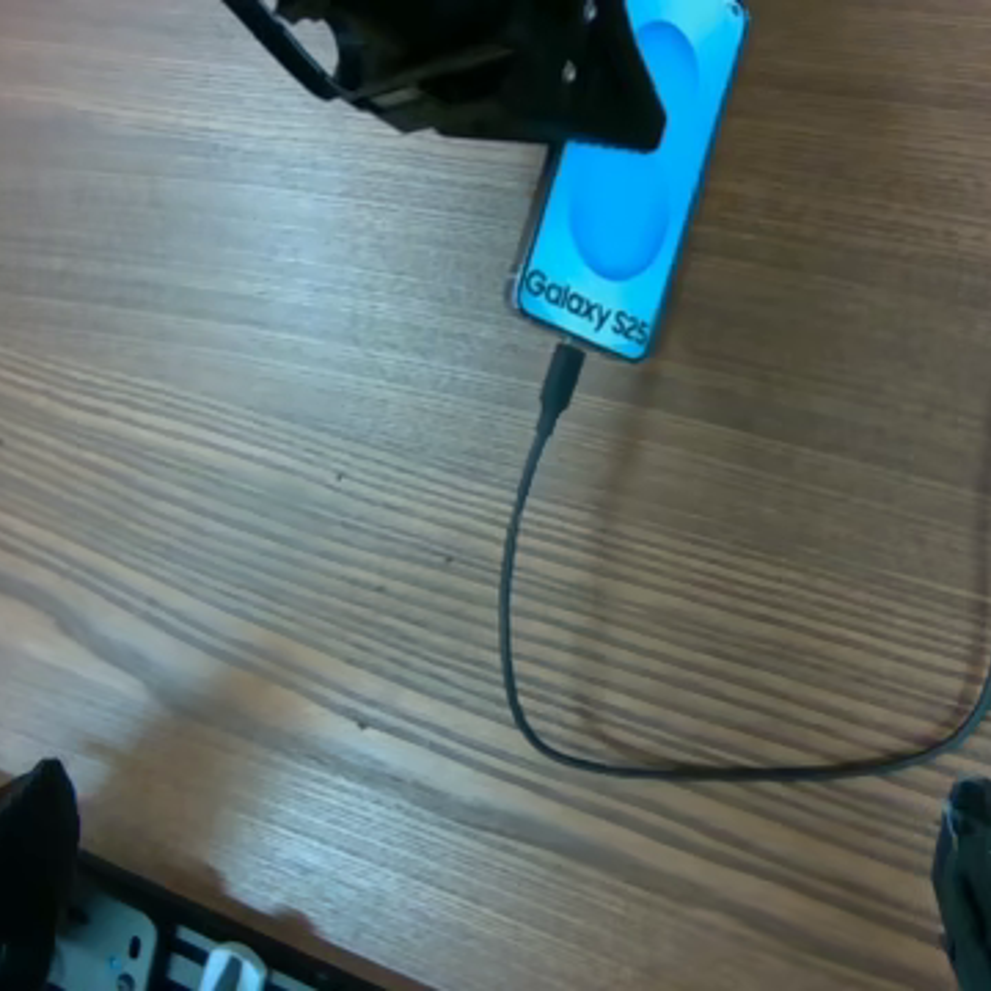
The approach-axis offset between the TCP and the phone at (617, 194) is 29 centimetres.
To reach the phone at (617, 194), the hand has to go right.
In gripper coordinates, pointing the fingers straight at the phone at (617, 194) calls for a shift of 4 centimetres right and 3 centimetres up.
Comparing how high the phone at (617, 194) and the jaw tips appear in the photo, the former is higher.
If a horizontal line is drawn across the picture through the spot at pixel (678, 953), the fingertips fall above it.
